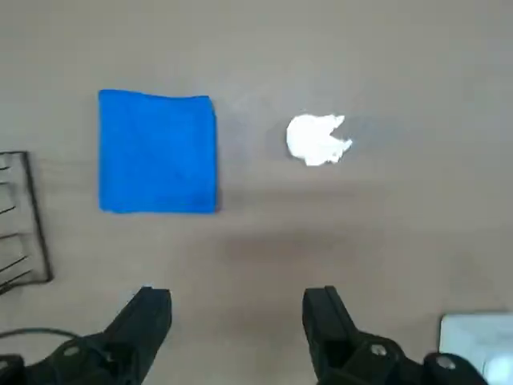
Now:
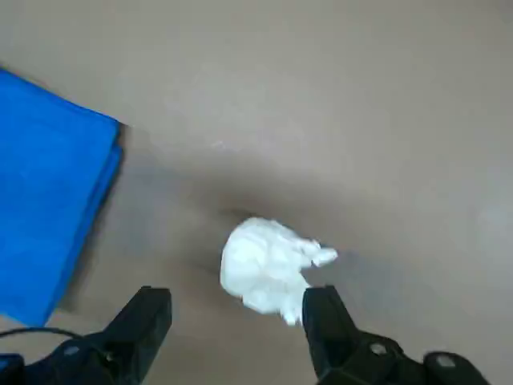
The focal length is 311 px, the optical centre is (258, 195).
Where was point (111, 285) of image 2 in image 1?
[234, 189]
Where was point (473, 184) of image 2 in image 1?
[405, 54]
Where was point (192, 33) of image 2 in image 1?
[225, 39]
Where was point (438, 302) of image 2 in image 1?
[414, 127]
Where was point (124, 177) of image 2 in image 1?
[219, 129]
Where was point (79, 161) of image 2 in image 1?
[198, 126]
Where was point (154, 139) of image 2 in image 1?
[227, 103]
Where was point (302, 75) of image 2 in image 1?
[289, 36]
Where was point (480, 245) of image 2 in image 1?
[424, 85]
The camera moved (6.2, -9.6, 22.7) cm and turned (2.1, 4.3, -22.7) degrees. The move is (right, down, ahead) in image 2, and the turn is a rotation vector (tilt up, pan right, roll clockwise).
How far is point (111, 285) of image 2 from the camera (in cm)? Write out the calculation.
Match in image 1: (234, 189)
Lens distortion: small
With the camera's turn undone = (234, 189) rotated by (-2.1, -4.3, 22.7) degrees = (213, 187)
Parallax in x = 213 - 111 = 102 px
Pixels from centre = 213 - 258 = -45 px
Depth = (focal length · move right - pixels from centre · move ahead) / parallax = (311 · 6.2 - (-45) · 22.7) / 102 = (1928.2 - (-1021.5)) / 102 = 2949.7 / 102 = 28.9 cm
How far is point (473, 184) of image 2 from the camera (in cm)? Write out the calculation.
Match in image 1: (405, 54)
Lens distortion: small
With the camera's turn undone = (405, 54) rotated by (-2.1, -4.3, 22.7) degrees = (415, 132)
Parallax in x = 415 - 473 = -58 px
Pixels from centre = 415 - 258 = 157 px
Depth = (focal length · move right - pixels from centre · move ahead) / parallax = (311 · 6.2 - 157 · 22.7) / (-58) = (1928.2 - 3563.9) / (-58) = -1635.7 / (-58) = 28.2 cm
